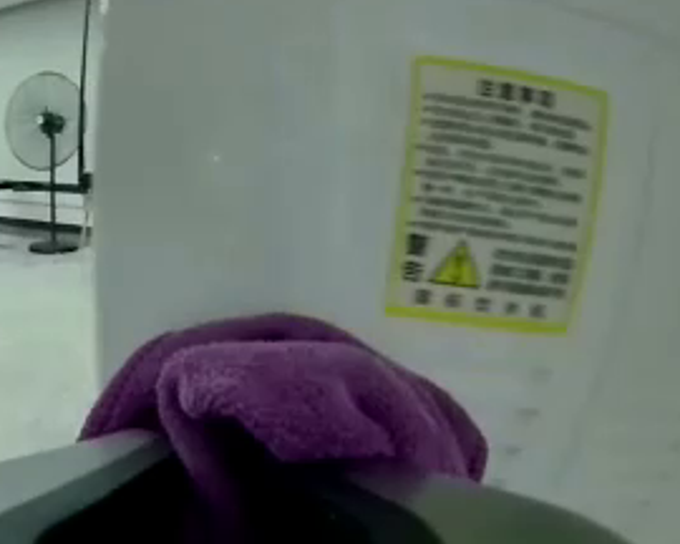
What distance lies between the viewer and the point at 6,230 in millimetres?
2886

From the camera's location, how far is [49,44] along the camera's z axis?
283.3cm

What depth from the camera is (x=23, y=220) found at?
3.148 meters

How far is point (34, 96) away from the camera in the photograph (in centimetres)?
209.4

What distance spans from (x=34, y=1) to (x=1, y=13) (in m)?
0.558

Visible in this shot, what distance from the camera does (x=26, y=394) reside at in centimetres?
89.7

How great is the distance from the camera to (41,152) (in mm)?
2288

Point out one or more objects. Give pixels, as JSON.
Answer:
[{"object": "purple cloth", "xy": [285, 399]}, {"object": "yellow warning label", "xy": [502, 192]}, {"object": "white water dispenser", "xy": [429, 56]}]

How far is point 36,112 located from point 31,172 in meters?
1.492

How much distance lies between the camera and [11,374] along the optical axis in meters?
0.956

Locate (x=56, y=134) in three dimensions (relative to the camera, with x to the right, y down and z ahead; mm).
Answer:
(-2167, -1085, 2285)

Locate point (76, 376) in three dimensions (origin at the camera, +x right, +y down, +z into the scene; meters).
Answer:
(-0.873, 0.385, 1.071)

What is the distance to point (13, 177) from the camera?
3180 mm
